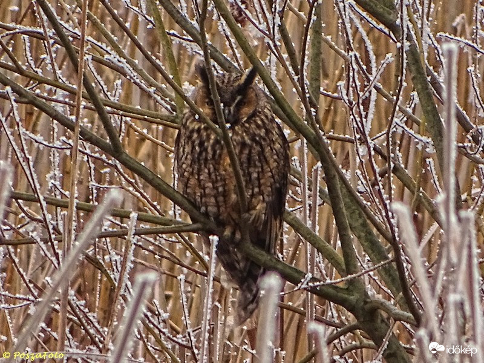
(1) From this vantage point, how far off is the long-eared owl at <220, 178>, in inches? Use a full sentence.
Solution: From where the picture was taken, the long-eared owl at <220, 178> is about 60.9 in away.
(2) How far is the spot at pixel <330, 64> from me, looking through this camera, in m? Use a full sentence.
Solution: The camera sees the spot at pixel <330, 64> at a depth of 1.751 m.
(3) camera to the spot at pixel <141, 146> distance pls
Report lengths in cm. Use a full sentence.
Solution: Looking through the camera, the spot at pixel <141, 146> is about 178.6 cm away.
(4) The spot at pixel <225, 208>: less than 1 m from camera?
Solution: no
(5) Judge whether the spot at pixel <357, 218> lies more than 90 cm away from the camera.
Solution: yes
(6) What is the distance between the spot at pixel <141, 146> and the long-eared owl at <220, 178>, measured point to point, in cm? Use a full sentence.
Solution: The estimated distance from the long-eared owl at <220, 178> to the spot at pixel <141, 146> is 27.6 cm.
